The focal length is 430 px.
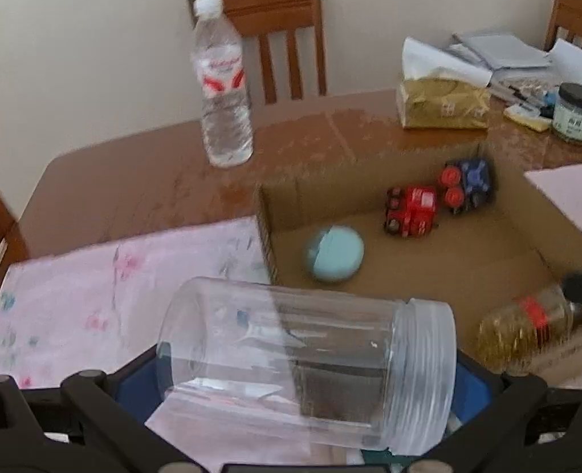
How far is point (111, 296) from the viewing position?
1.287ft

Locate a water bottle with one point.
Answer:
(223, 87)

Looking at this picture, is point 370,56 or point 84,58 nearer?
point 84,58

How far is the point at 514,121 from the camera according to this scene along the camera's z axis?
23.28 inches

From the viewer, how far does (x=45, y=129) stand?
1.234m

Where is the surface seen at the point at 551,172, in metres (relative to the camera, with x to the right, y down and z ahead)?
(0.340, -0.086, 0.476)

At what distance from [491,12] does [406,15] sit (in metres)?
0.349

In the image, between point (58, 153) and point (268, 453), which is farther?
point (58, 153)

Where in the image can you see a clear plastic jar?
[310,367]

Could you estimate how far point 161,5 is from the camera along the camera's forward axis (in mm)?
1086

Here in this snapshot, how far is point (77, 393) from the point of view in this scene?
8.1 centimetres

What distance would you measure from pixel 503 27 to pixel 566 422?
1.635m

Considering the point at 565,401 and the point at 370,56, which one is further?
the point at 370,56

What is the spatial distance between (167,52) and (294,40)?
1.284ft

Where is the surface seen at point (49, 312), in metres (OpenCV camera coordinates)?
(-0.250, 0.076, 0.383)

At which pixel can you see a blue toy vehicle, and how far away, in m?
(468, 184), 0.395 m

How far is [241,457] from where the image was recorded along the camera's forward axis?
0.873ft

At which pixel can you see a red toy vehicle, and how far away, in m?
(411, 210), 0.390 m

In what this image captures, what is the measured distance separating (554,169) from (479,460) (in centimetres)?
54.3

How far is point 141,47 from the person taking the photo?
3.779 ft

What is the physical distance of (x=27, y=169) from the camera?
4.284 ft

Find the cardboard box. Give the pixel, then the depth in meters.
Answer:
(499,184), 0.401 meters

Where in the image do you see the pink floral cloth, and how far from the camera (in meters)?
(82, 298), 0.393 meters
